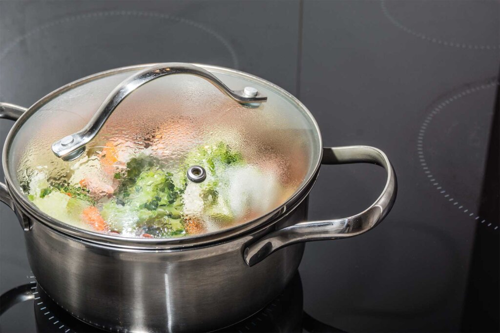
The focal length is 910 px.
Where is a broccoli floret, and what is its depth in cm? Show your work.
Location: (213, 157)
Opposite edges: (185, 159), (241, 155)
Size in pixels = √((241 − 185)² + (159 − 155)²) = 56 px
Actual size ≈ 3.8 cm
Distance = focal length × actual size / size in pixels = 910 × 3.8 / 56 = 61.8 cm
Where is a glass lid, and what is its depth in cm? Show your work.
Location: (163, 150)
Opposite edges: (8, 160), (318, 143)
Size in pixels = √((318 − 8)² + (160 − 143)²) = 310 px
Actual size ≈ 21.1 cm
Distance = focal length × actual size / size in pixels = 910 × 21.1 / 310 = 61.9 cm
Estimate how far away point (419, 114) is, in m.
0.832
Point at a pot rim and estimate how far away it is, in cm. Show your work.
Location: (152, 241)
Opposite edges: (7, 178), (317, 176)
Size in pixels = √((317 − 7)² + (178 − 176)²) = 310 px
Actual size ≈ 19.7 cm
Distance = focal length × actual size / size in pixels = 910 × 19.7 / 310 = 57.8 cm
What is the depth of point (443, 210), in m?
0.743
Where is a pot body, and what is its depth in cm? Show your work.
Location: (159, 280)
Opposite edges: (37, 280), (289, 280)
Size in pixels = 289 − 37 = 252 px
Actual size ≈ 16.5 cm
Distance = focal length × actual size / size in pixels = 910 × 16.5 / 252 = 59.6 cm
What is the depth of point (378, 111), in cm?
83.9
